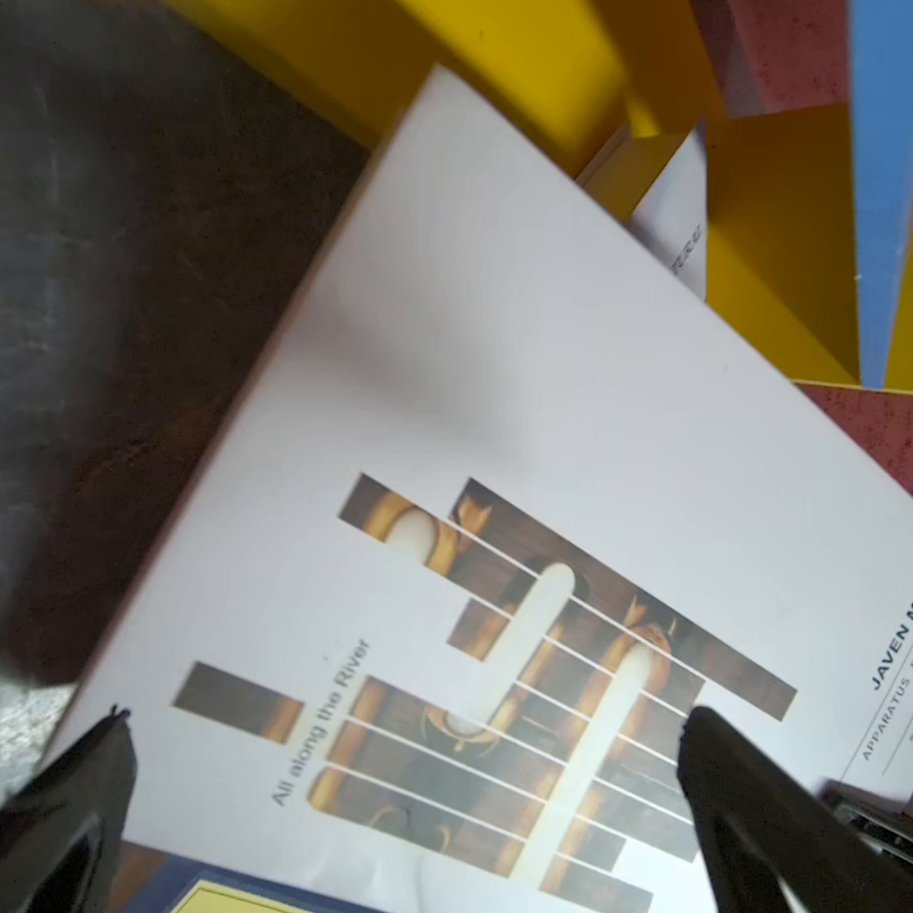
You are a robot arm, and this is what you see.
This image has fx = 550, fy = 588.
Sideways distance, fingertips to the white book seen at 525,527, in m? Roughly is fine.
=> 0.03 m to the right
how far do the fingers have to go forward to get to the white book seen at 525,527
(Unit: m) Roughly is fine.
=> 0.05 m
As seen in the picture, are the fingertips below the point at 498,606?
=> yes
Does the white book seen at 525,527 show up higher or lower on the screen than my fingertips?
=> higher
